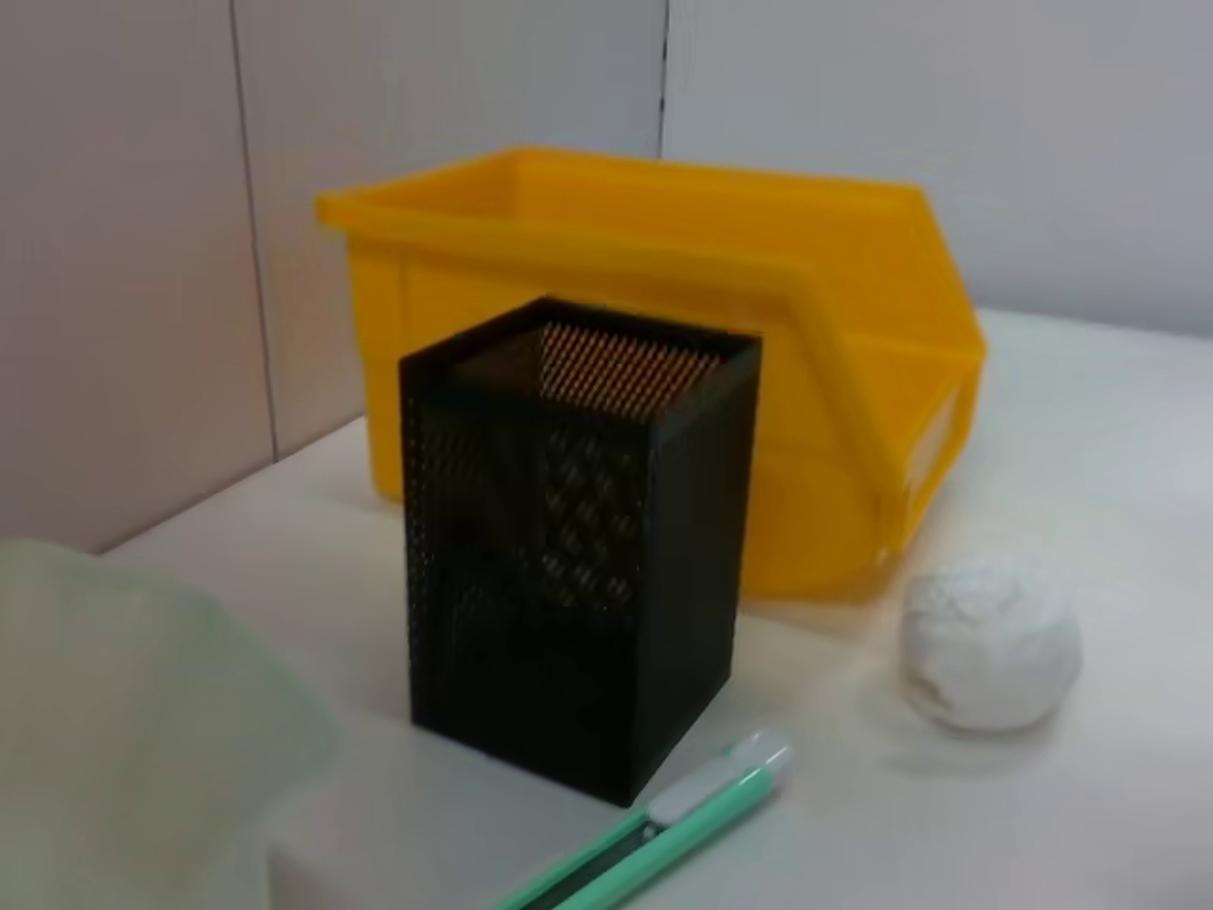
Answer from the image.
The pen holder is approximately 9.6 cm in width.
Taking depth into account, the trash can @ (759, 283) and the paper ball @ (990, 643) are 12.1 cm apart.
